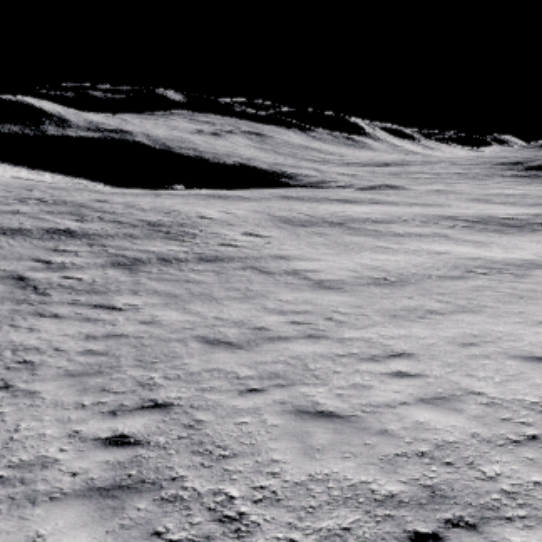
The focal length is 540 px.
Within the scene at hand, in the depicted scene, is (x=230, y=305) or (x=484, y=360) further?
(x=230, y=305)

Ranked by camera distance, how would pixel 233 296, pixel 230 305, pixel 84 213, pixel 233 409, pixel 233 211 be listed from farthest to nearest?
pixel 233 211 → pixel 84 213 → pixel 233 296 → pixel 230 305 → pixel 233 409

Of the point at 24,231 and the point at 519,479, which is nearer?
the point at 519,479

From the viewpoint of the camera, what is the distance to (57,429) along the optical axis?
7177mm

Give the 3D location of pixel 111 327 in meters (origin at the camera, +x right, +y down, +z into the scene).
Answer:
(-3.30, 1.28, 12.08)

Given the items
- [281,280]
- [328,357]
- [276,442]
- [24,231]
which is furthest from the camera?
[24,231]

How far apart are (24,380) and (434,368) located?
21.6ft

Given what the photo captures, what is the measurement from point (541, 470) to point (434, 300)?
8891 millimetres

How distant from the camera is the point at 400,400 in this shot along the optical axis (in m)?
6.97

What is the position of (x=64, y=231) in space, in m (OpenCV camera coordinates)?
(-8.57, -1.44, 25.24)

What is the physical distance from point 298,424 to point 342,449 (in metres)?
0.90

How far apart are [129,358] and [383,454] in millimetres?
5816

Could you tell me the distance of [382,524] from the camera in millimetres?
4308

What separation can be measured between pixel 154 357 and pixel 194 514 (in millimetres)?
5382

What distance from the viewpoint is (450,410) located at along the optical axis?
6475 millimetres

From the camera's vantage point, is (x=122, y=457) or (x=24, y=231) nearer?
(x=122, y=457)

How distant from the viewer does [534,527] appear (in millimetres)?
3945

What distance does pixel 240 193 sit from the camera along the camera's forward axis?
8176cm

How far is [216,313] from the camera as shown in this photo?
1296cm

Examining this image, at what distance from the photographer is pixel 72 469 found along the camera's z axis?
603cm

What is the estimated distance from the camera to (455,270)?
18.3m

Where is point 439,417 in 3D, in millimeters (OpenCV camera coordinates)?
(2108, 1843, 6304)

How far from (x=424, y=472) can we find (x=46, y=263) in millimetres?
16714
